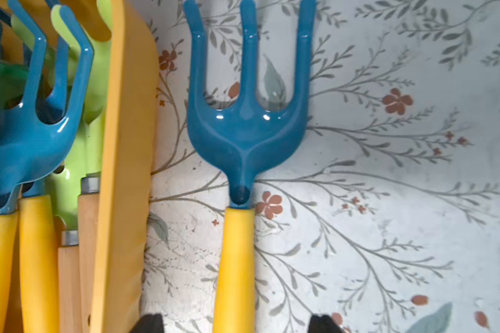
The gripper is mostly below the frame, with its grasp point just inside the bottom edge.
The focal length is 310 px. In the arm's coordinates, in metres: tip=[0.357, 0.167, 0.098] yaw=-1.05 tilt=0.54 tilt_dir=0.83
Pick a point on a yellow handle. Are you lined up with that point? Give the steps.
Yellow handle: at (235, 292)
Where the gripper would land: (268, 255)
Gap right in the image: about -0.017 m
Gap up in the image: about -0.016 m
Image right, in the arm's axes = (cos(yaw), sin(yaw)) = (cos(-1.05), sin(-1.05)) = (0.498, -0.867)
Image up, in the arm's axes = (-sin(yaw), cos(yaw)) = (0.867, 0.498)
Move = gap right * image right + gap up * image up = -0.017 * (0.498, -0.867) + (-0.016) * (0.867, 0.498) = (-0.022, 0.007) m
Target = tip + move = (0.357, 0.167) + (-0.022, 0.007) = (0.335, 0.174) m
Length of the move = sqrt((-0.022)^2 + 0.007^2) = 0.023 m
Lined up (within 0.02 m)? 0.023 >= 0.02, so no
